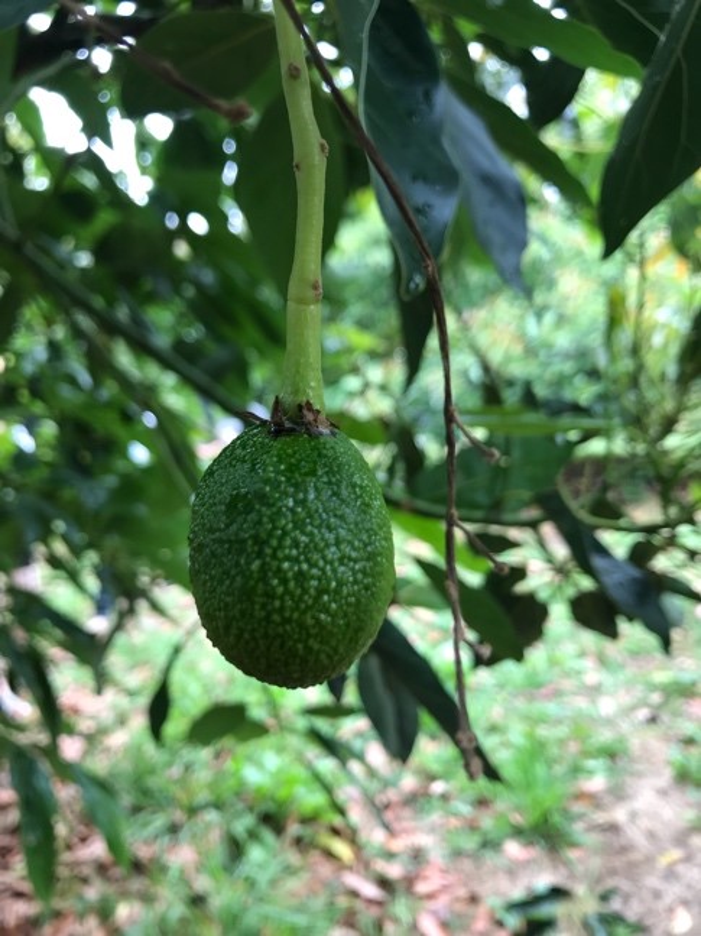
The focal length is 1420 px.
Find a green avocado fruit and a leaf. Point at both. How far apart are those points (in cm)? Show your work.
Green avocado fruit: at (291, 554), depth ≈ 43.5 cm
Leaf: at (486, 187), depth ≈ 67.9 cm
Offset across the image ≈ 18.1 cm
Depth offset = 67.9 - 43.5 = 24.4 cm
Total distance = sqrt(offset across the image^2 + depth offset^2) = sqrt(18.1^2 + 24.4^2) = 30.4 cm
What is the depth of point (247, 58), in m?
0.643
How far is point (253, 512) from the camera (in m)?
0.439
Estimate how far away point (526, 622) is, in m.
0.858
